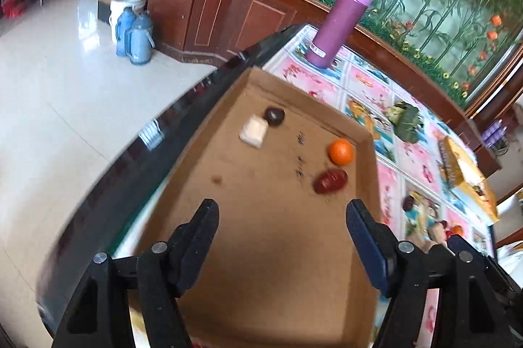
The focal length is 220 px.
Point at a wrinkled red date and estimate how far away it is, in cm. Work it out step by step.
Pixel: (330, 181)
Edge pixels: (325, 171), (335, 191)
Apparent size = √((335 − 325)² + (191 − 171)²) = 22 px
True size ≈ 2.6 cm
Depth = focal length × true size / apparent size = 220 × 2.6 / 22 = 26.0 cm
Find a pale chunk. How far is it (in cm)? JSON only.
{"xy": [253, 131], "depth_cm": 23.3}
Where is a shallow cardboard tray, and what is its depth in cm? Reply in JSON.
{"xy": [269, 279], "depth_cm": 17.1}
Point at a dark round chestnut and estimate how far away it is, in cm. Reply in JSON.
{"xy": [274, 116], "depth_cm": 27.5}
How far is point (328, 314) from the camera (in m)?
0.17
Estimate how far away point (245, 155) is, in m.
0.24
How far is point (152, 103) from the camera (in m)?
1.12
